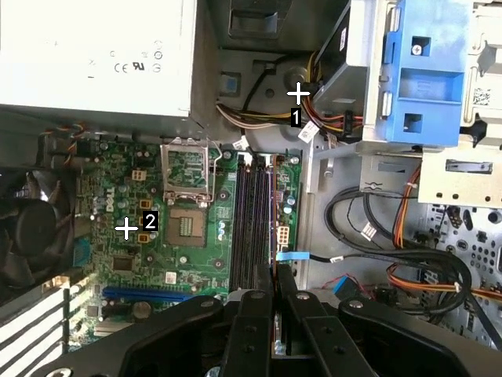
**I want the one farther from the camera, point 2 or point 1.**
Point 2 is the farther one.

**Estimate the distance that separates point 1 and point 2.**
roughly 22.7 cm

